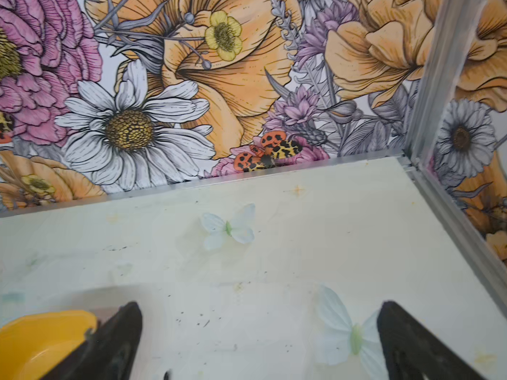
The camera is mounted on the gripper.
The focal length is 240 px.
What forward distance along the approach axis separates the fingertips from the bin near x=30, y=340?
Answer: Approximately 12.3 cm.
